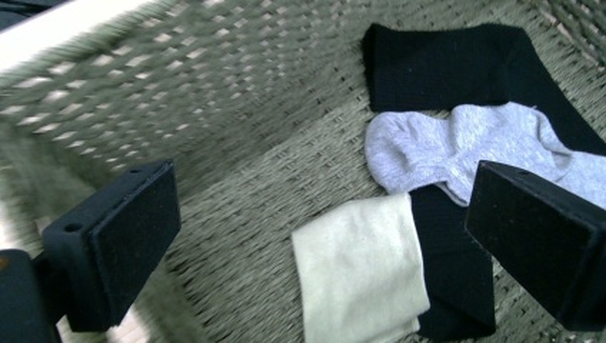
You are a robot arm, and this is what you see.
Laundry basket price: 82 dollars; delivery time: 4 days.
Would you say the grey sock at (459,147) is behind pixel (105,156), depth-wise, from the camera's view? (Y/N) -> Y
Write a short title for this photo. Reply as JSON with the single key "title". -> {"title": "Socks in a Woven Basket"}
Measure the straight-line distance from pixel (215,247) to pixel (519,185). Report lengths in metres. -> 0.184 m
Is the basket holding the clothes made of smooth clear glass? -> No, it's woven.
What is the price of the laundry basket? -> The laundry basket costs 82 dollars.
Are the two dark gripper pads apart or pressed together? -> Apart
